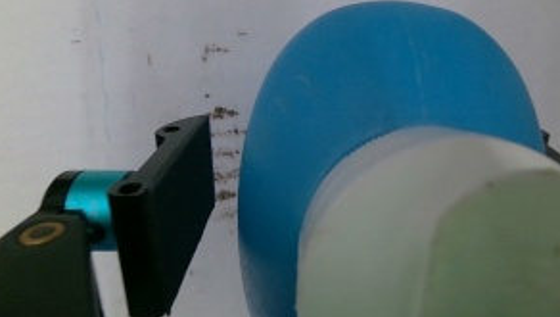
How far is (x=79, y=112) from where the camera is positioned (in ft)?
0.752

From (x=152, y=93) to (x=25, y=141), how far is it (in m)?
0.074

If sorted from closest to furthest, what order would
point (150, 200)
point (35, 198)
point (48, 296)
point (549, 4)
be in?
point (48, 296) < point (150, 200) < point (549, 4) < point (35, 198)

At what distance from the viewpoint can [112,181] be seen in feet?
0.292

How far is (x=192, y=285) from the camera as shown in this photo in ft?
0.802

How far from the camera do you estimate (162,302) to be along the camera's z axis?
0.283 feet

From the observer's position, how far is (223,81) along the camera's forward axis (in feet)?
0.733

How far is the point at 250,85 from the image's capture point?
0.223 metres

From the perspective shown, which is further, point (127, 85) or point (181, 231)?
point (127, 85)

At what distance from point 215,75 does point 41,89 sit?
9.3 centimetres

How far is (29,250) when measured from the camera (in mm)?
70

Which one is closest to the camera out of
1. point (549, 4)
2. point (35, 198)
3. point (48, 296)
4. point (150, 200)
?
point (48, 296)

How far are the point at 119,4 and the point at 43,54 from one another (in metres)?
0.049

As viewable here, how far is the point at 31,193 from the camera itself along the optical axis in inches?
9.38

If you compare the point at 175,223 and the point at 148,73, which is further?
the point at 148,73

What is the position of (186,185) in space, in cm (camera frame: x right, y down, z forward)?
(-2.2, 0.6, 10.1)

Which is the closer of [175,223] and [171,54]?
[175,223]

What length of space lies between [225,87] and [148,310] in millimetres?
153

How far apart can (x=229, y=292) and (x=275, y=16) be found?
15.6 centimetres

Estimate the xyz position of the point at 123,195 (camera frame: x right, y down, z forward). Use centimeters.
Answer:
(-2.9, 0.7, 8.1)

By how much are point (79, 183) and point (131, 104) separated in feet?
0.481

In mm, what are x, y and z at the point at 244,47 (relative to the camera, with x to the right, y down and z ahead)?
(-18, -59, 220)

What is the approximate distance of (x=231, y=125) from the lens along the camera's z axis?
22.8 cm
